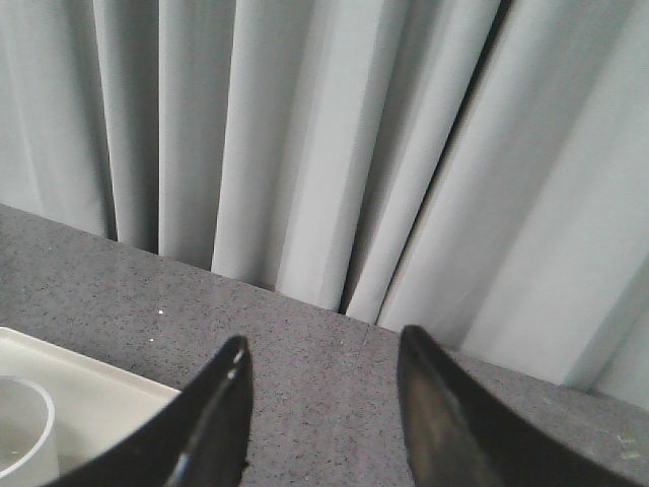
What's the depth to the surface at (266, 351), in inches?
The camera is 23 inches from the surface at (266, 351).

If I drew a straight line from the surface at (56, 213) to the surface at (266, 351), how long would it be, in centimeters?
About 39 centimeters, straight-line.

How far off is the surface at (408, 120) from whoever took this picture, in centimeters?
Close to 54 centimeters.

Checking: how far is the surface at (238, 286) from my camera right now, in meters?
Estimated at 0.68 meters.

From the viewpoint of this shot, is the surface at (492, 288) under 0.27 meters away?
Nope

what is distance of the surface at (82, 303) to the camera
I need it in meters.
About 0.60 meters.

